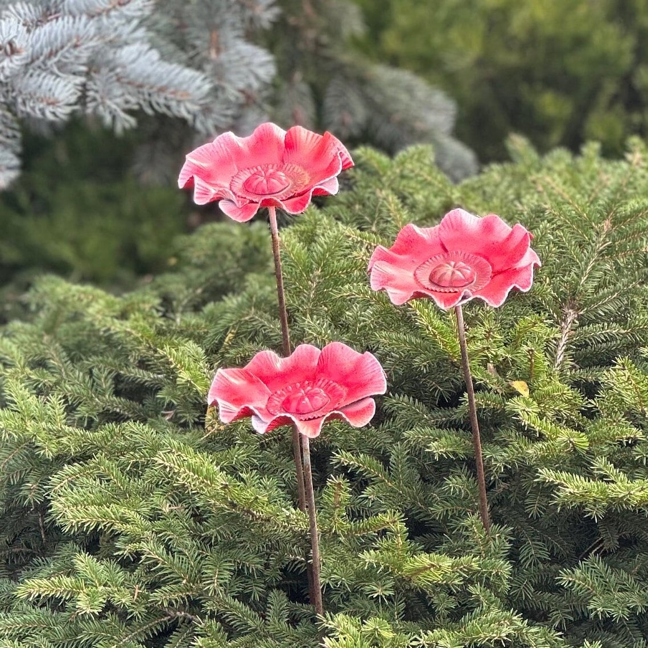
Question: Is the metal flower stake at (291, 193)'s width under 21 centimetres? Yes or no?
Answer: Yes

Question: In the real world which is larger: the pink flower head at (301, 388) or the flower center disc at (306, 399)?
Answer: The pink flower head

